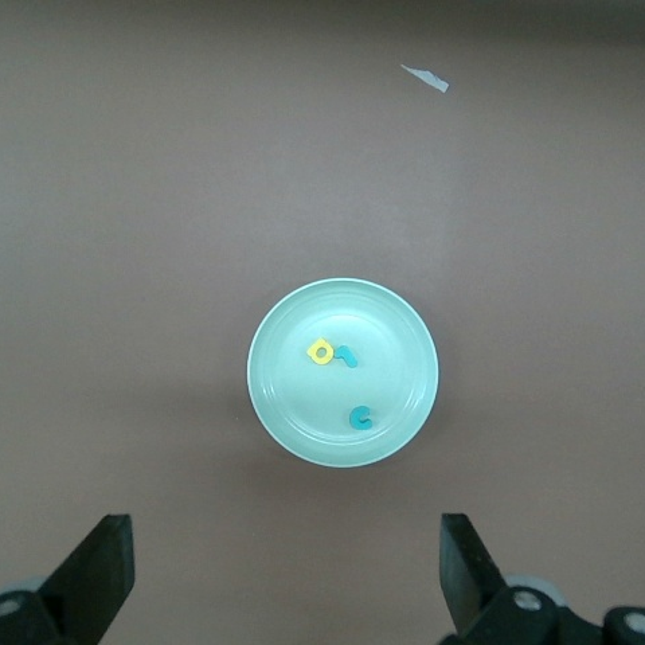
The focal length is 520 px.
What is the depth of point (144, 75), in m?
0.55
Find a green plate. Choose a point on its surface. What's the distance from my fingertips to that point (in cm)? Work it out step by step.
Where the fingertips would meet: pixel (288, 525), depth ≈ 16.4 cm
Green plate: pixel (307, 399), depth ≈ 56.0 cm
Forward = object depth − fingertip depth = 56.0 − 16.4 = 39.6 cm
Right of the fingertips ≈ -0.5 cm
Down from the fingertips ≈ 1.4 cm
Total distance = √(forward² + right² + down²) = √(39.6² + (-0.5)² + 1.4²) = 39.6 cm
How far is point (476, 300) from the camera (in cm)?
55.5
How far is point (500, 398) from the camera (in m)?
0.56
